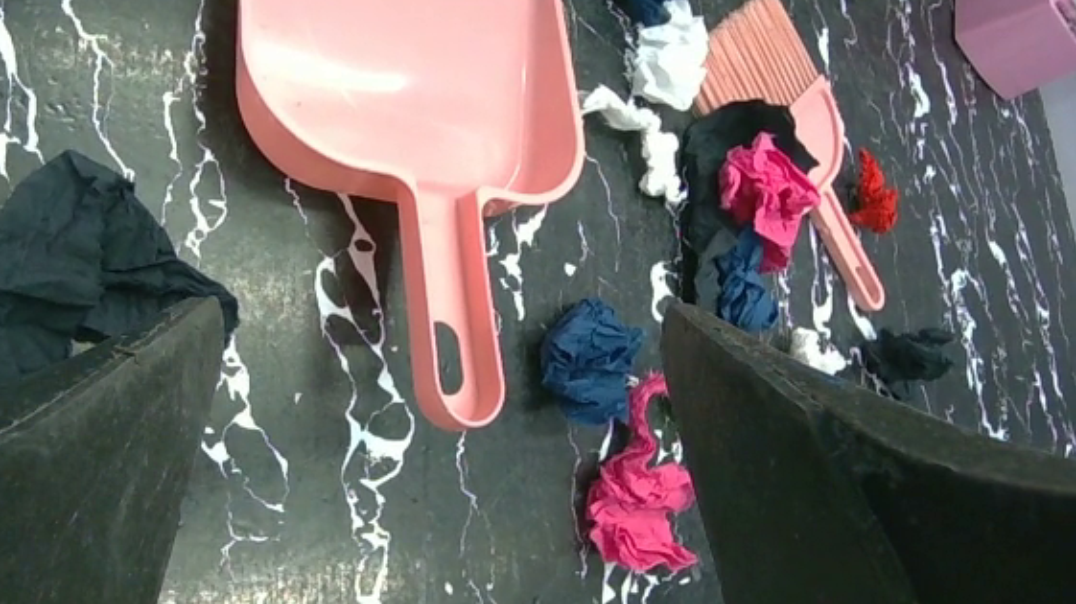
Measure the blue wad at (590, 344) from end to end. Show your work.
True size: about 4.9 cm
Endpoints: (575, 420), (600, 300)
Size in pixels = sqrt((600 - 575)^2 + (420 - 300)^2) = 123 px
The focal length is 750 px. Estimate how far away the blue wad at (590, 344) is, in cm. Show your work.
Depth = focal length * true size / size in pixels = 750 * 4.9 / 123 = 29.9 cm
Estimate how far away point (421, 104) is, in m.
0.292
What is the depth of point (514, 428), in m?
0.286
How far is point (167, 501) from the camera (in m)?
0.122
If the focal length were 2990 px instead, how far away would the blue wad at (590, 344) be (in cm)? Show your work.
Depth = focal length * true size / size in pixels = 2990 * 4.9 / 123 = 119.1 cm
